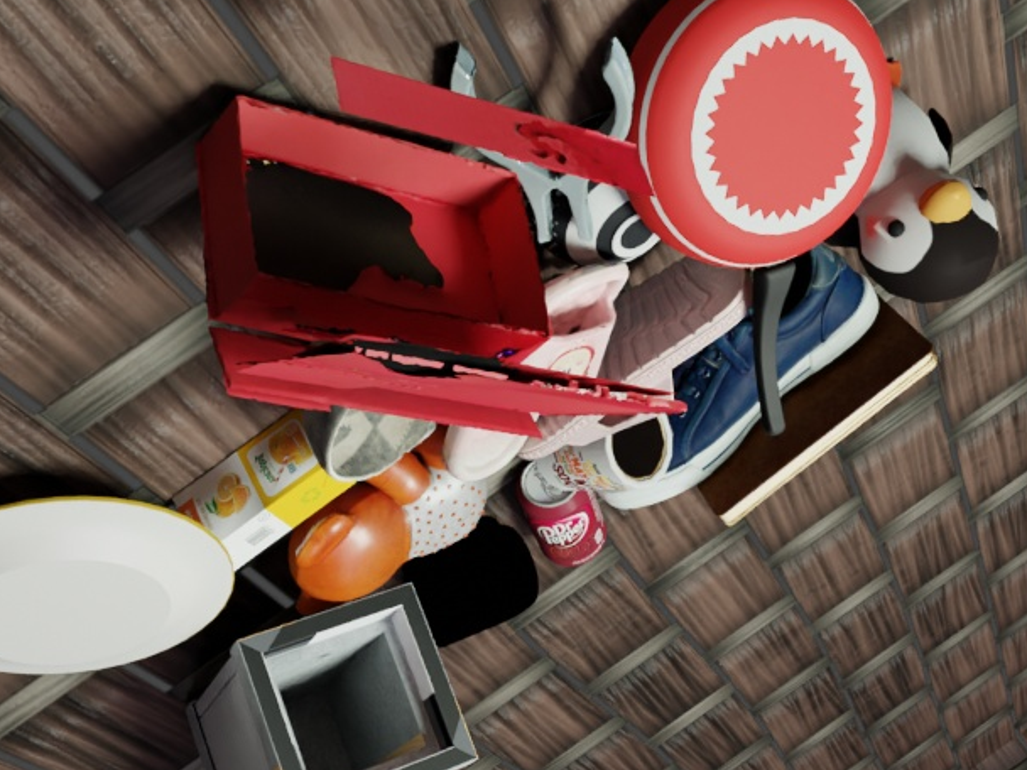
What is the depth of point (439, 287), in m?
0.810
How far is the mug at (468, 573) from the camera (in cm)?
133.7
